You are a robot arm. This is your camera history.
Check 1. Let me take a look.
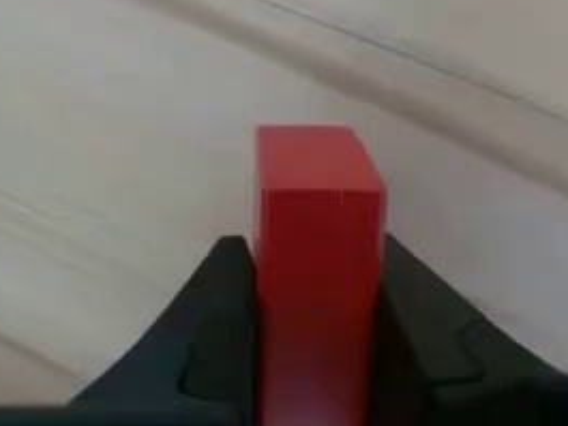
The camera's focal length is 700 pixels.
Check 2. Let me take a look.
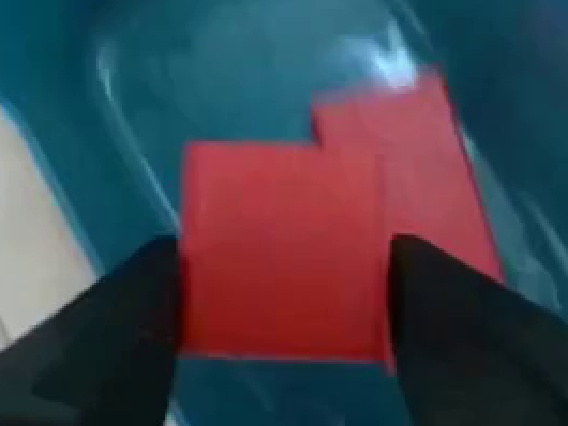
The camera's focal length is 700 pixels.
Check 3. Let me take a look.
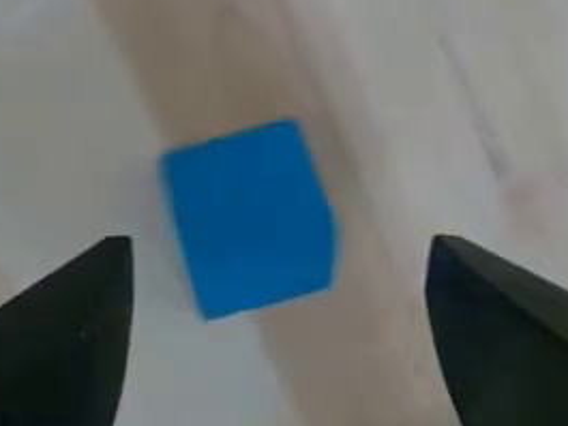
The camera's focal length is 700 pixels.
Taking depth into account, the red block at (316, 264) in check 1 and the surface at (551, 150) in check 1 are 62 millimetres apart.
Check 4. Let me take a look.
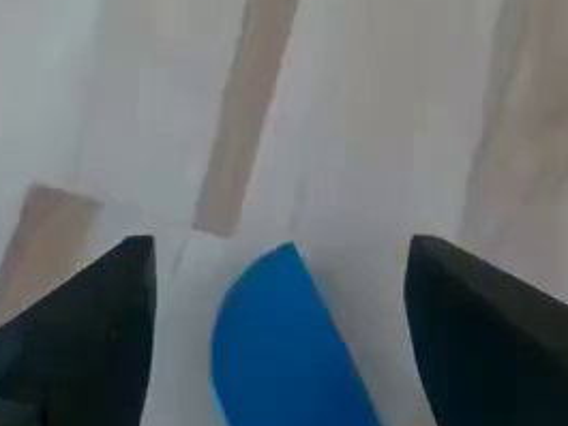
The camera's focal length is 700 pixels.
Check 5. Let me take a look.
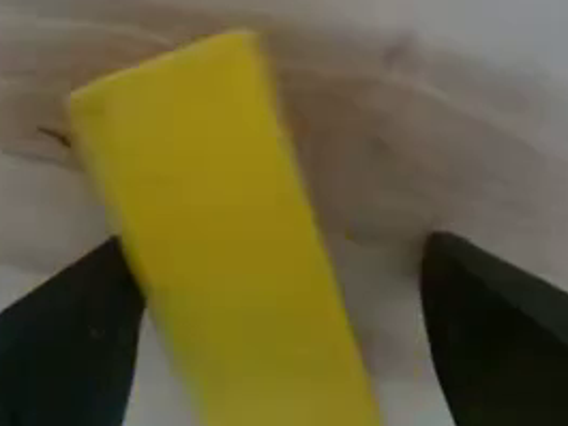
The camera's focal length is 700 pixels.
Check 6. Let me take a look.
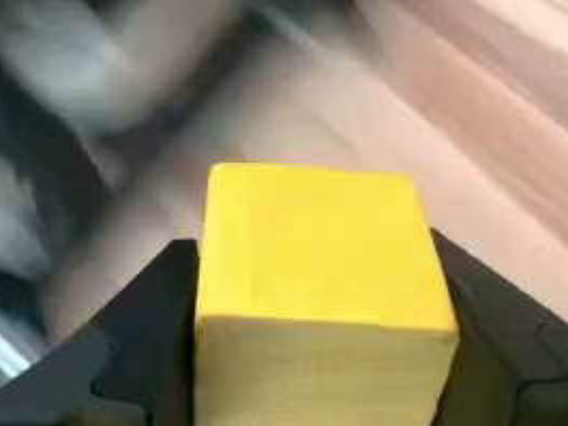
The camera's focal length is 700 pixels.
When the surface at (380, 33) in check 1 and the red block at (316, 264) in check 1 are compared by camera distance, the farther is the surface at (380, 33) in check 1.
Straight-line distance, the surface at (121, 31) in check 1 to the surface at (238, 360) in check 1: 87 millimetres.
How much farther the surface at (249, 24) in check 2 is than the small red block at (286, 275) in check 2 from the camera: 73 millimetres.
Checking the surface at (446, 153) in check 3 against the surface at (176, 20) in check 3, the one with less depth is the surface at (176, 20) in check 3.
